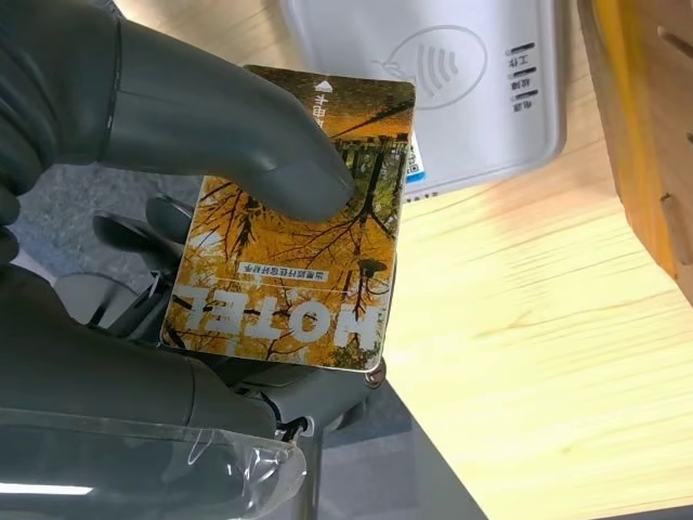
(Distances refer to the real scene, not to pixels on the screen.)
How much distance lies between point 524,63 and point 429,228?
8.4cm

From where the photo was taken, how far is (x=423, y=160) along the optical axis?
197mm

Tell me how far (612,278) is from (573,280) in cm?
2.0

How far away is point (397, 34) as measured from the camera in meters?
0.164

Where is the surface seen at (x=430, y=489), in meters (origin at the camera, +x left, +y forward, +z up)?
(-0.179, 0.992, -0.491)

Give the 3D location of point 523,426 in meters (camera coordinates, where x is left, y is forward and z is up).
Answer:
(-0.131, 0.346, -0.123)

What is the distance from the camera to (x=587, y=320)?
0.883 ft

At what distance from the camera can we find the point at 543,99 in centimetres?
17.6

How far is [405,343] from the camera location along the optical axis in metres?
0.291

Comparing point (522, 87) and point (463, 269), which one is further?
point (463, 269)

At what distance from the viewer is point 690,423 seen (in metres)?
0.336

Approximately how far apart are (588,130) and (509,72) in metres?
0.049

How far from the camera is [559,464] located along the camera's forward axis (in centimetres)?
37.9

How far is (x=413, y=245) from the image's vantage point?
0.235 m

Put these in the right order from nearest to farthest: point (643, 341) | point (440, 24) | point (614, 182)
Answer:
1. point (440, 24)
2. point (614, 182)
3. point (643, 341)

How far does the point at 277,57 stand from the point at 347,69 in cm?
3.2

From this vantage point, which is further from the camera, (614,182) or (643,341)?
(643,341)
